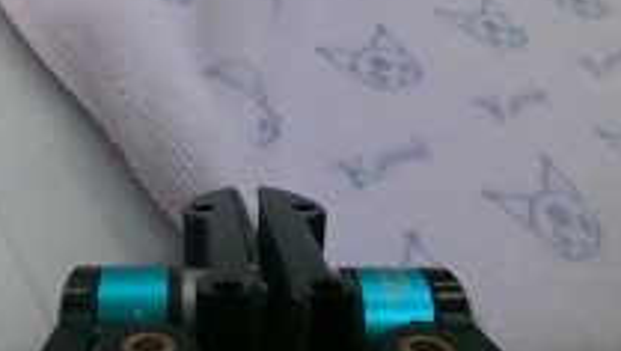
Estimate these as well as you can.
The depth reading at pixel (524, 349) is 5 inches.
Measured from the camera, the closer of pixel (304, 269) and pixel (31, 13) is pixel (304, 269).
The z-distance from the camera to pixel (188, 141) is 5 inches.
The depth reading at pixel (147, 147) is 5 inches.
